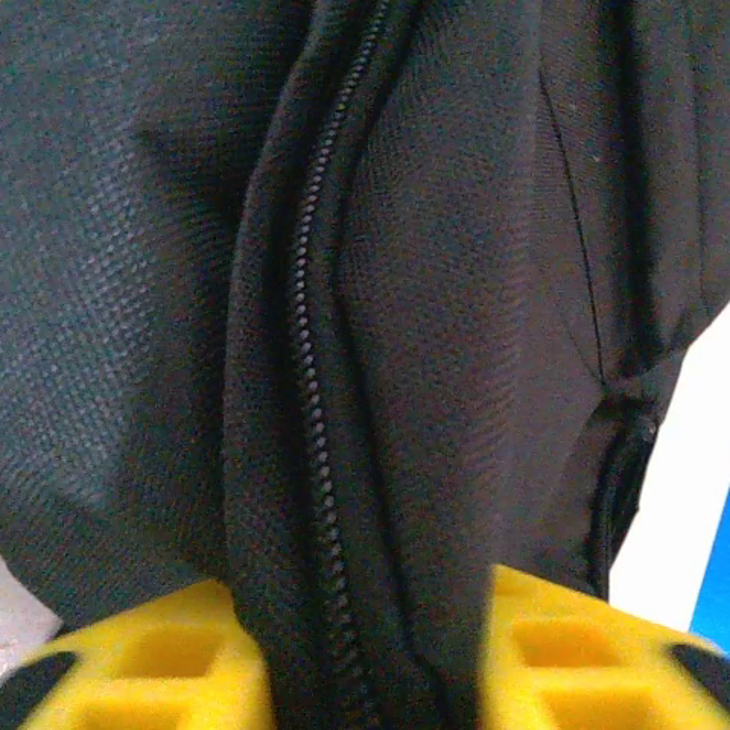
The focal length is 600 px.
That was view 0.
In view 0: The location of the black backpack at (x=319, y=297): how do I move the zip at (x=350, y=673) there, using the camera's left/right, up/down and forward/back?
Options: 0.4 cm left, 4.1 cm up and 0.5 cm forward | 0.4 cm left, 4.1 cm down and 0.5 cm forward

0.4 cm left, 4.1 cm up and 0.5 cm forward

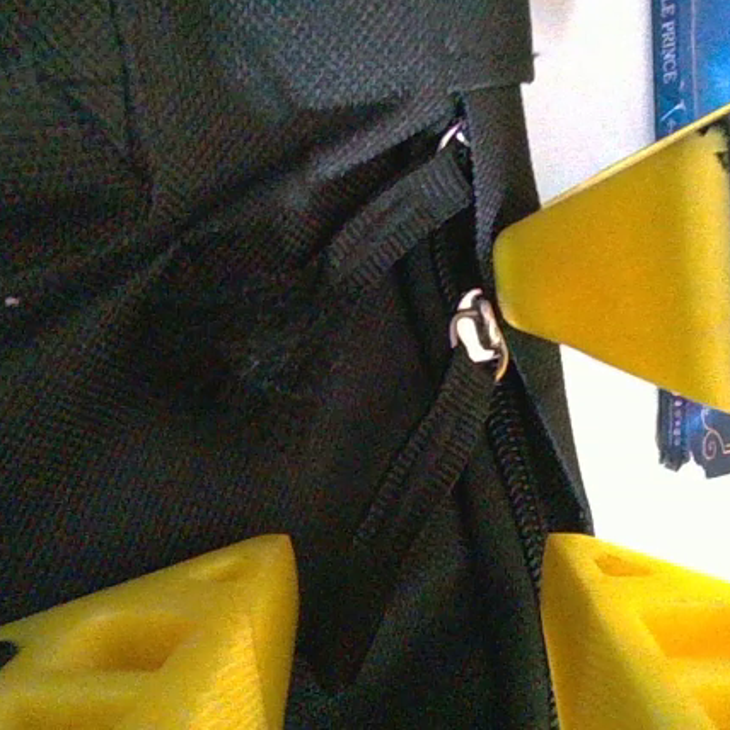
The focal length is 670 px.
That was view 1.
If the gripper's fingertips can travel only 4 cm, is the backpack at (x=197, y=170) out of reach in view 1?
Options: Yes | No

Yes

